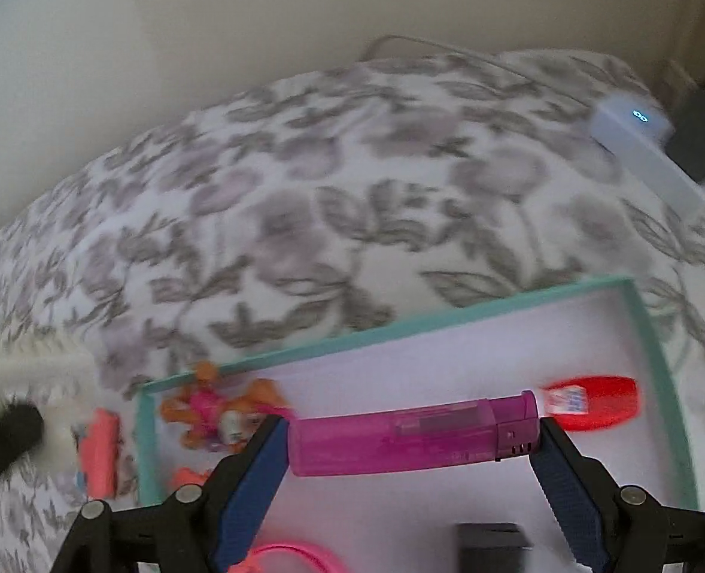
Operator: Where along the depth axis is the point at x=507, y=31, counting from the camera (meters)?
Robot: 0.306 m
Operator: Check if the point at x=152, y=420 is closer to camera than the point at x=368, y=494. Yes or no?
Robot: no
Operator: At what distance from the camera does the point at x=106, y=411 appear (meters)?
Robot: 0.220 m
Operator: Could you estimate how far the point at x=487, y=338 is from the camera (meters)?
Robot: 0.182 m
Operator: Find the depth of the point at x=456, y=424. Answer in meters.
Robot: 0.100 m
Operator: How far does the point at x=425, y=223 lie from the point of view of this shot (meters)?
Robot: 0.228 m
